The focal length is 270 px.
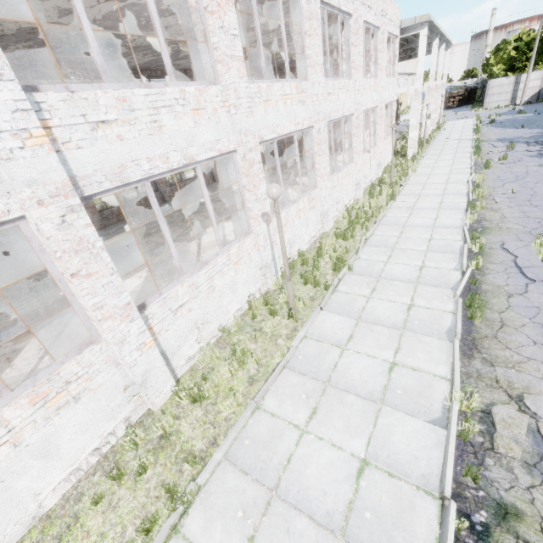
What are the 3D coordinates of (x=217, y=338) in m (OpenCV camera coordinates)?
(-1.38, 1.70, 6.95)

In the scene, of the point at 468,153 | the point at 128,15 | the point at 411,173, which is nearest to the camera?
the point at 128,15

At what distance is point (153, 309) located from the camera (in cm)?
528

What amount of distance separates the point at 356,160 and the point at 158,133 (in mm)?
11460

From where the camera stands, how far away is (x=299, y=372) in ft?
18.5

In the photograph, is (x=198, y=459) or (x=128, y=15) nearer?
(x=198, y=459)

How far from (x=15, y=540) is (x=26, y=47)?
13035 mm

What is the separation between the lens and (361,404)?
15.8 feet

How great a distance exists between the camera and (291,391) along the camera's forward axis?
5285 millimetres

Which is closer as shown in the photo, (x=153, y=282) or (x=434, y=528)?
(x=434, y=528)

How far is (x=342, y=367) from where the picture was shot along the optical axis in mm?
5559

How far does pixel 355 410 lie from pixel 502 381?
2631mm

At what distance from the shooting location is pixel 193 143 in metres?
5.49

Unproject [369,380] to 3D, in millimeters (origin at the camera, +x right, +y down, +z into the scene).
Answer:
(1878, 2089, 5203)

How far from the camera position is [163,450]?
4.71m

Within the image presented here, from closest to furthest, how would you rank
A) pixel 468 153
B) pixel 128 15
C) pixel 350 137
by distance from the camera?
1. pixel 128 15
2. pixel 350 137
3. pixel 468 153

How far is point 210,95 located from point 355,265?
621 cm

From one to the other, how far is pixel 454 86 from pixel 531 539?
70975mm

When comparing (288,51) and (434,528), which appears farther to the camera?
(288,51)

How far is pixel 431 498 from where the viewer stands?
3.57m

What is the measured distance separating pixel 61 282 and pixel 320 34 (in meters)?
10.2

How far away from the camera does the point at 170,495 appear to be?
3959 mm

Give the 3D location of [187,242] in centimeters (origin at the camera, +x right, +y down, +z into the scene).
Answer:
(-306, -107, 995)
